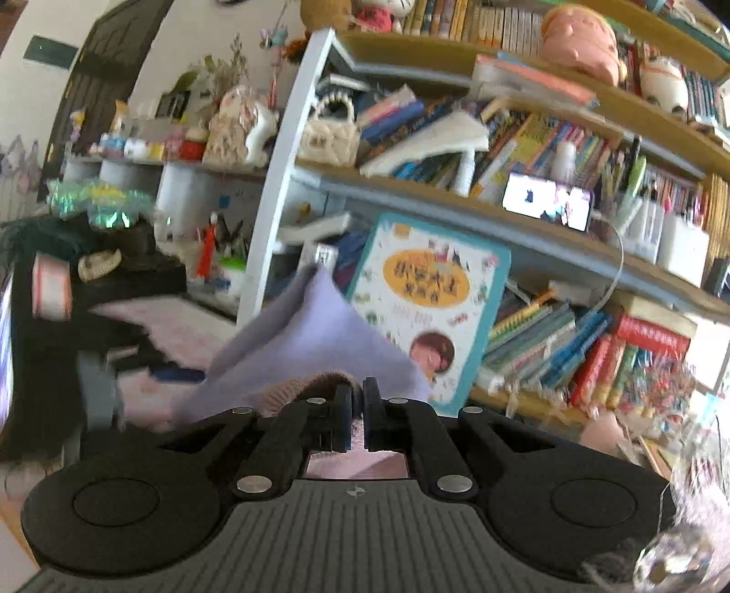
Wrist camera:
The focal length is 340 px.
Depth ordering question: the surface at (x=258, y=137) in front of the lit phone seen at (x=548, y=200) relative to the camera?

No

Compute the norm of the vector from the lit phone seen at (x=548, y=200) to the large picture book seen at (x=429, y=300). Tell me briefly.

About 259 mm, straight-line.

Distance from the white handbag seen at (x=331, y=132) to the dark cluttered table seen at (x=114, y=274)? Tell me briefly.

Straight line: 495 mm.

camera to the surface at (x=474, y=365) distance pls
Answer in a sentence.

I'd estimate 501 mm.

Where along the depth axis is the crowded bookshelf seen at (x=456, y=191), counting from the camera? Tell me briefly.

531 mm from the camera.

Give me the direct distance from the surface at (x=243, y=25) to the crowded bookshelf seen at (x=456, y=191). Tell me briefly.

About 1074 mm, straight-line.

